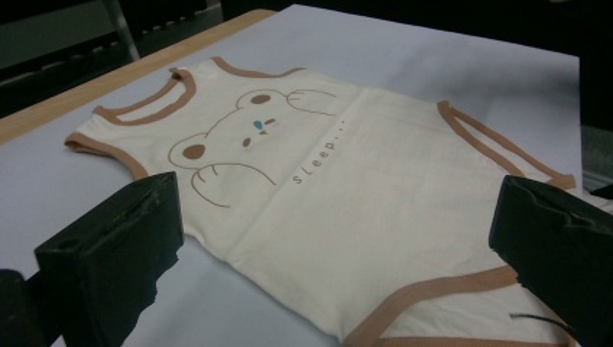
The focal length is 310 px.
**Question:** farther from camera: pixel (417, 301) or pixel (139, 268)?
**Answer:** Pixel (417, 301)

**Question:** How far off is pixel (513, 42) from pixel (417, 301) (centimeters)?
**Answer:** 54.5 centimeters

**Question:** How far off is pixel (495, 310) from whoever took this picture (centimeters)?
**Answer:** 19.1 centimeters

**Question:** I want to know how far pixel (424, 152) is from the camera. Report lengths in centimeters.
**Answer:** 29.9 centimeters

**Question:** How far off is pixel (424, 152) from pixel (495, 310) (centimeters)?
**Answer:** 15.0 centimeters

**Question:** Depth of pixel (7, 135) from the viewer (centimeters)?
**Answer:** 36.5 centimeters

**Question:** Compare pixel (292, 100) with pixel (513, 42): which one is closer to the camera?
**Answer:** Pixel (292, 100)

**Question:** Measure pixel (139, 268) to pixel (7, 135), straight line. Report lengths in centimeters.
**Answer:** 43.6 centimeters

